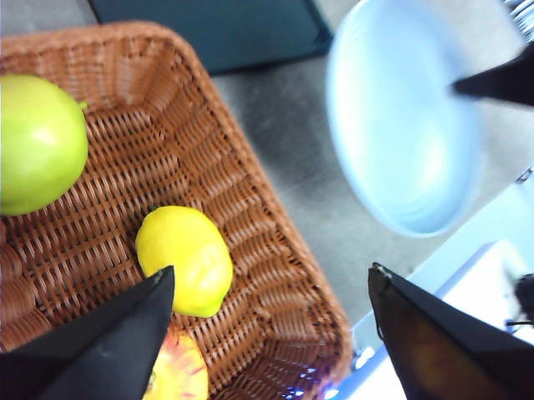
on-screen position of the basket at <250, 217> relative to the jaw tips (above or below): above
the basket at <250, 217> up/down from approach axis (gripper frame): down 4.3 centimetres
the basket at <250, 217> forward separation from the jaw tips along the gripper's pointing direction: 15.6 centimetres
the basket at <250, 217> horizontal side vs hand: left
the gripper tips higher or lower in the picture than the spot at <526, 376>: higher
